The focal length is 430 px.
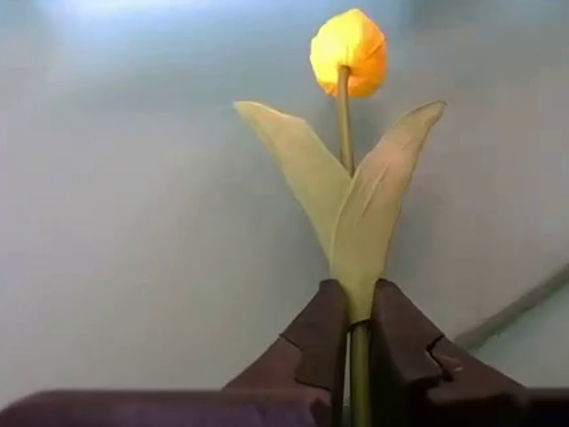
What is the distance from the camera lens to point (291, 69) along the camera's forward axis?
0.785 feet

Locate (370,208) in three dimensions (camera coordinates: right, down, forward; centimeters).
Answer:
(2.3, -0.1, 11.6)

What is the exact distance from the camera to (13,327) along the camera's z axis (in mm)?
158

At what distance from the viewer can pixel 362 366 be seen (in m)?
0.088

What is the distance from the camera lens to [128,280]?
0.164 meters

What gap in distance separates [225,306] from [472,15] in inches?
8.47

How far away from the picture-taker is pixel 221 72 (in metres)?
0.250

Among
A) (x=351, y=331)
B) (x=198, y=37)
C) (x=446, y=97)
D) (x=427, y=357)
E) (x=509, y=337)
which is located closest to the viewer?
(x=427, y=357)

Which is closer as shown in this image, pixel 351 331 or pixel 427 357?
pixel 427 357

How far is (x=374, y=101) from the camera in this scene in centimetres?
21.0

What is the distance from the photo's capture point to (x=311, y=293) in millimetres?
145

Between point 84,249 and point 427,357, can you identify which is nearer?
point 427,357

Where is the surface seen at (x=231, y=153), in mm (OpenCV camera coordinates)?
(-24, -28, 203)

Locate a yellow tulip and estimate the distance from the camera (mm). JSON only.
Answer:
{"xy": [347, 52], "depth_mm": 164}

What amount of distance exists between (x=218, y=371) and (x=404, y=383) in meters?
0.084

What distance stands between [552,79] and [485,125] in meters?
0.050

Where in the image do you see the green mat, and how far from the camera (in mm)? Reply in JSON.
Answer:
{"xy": [80, 181], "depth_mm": 208}

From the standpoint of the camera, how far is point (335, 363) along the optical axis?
65 mm

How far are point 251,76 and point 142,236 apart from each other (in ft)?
0.376
